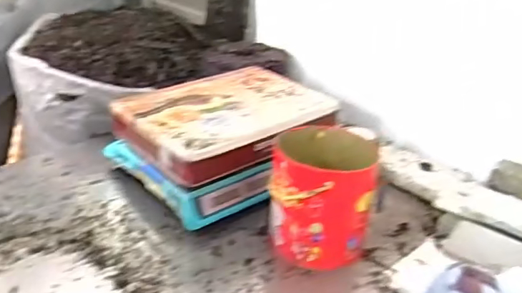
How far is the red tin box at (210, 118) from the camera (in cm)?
100.0
